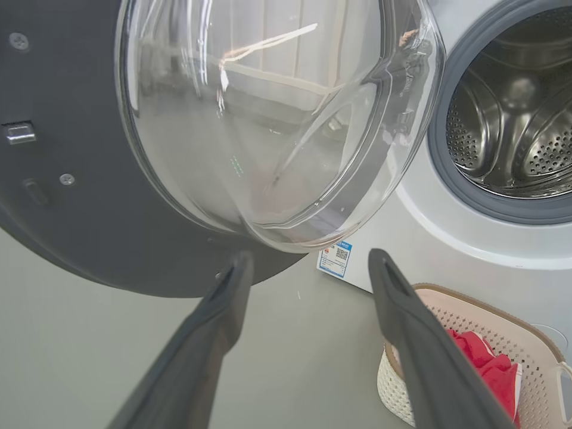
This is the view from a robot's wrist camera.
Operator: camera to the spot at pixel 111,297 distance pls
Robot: 63.6 centimeters
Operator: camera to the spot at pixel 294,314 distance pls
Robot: 64.1 centimeters
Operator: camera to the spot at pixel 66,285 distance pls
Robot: 64.0 centimeters
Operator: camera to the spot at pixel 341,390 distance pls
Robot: 52.0 centimeters
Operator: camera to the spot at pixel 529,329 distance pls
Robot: 49.0 centimeters
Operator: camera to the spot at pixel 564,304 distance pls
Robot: 45.1 centimeters
